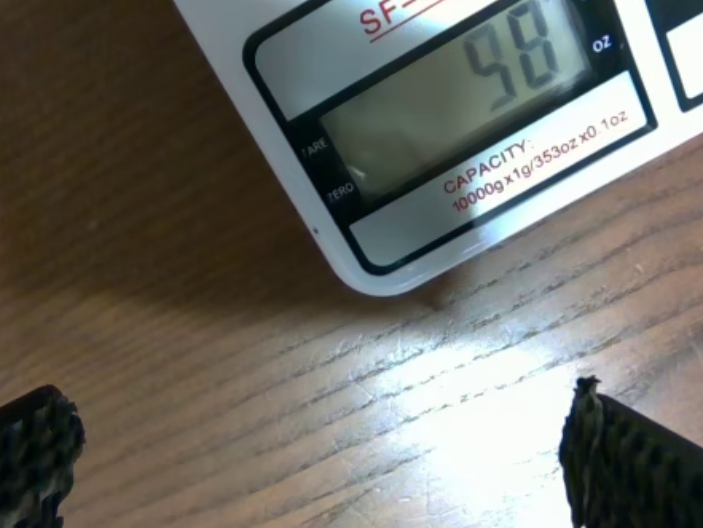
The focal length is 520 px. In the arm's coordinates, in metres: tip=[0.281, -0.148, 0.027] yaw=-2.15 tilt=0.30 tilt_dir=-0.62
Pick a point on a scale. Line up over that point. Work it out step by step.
Scale: pixel (458, 83)
Going straight down, the gripper lands at: (317, 348)
Offset right in the image ≈ 0.028 m
Offset up in the image ≈ 0.064 m
Image right, in the arm's axes = (cos(yaw), sin(yaw)) = (cos(-2.15), sin(-2.15)) = (-0.547, -0.837)
Image up, in the arm's axes = (-sin(yaw), cos(yaw)) = (0.837, -0.547)
Move = offset right × image right + offset up × image up = 0.028 × (-0.547, -0.837) + 0.064 × (0.837, -0.547) = (0.038, -0.058) m
Goal = tip + move = (0.281, -0.148) + (0.038, -0.058) = (0.319, -0.206) m
Distance to move = √(0.038² + (-0.058)²) = 0.069 m
Lined up already (within 0.02 m)? 0.069 ≥ 0.02, so no
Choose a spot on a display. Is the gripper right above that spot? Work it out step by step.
Display: pixel (501, 67)
Going straight down, the gripper lands at: (317, 348)
Offset right in the image ≈ 0.036 m
Offset up in the image ≈ 0.067 m
Image right, in the arm's axes = (cos(yaw), sin(yaw)) = (cos(-2.15), sin(-2.15)) = (-0.547, -0.837)
Image up, in the arm's axes = (-sin(yaw), cos(yaw)) = (0.837, -0.547)
Move = offset right × image right + offset up × image up = 0.036 × (-0.547, -0.837) + 0.067 × (0.837, -0.547) = (0.036, -0.067) m
Goal = tip + move = (0.281, -0.148) + (0.036, -0.067) = (0.317, -0.215) m
Distance to move = √(0.036² + (-0.067)²) = 0.076 m
Lined up (within 0.02 m)? 0.076 ≥ 0.02, so no
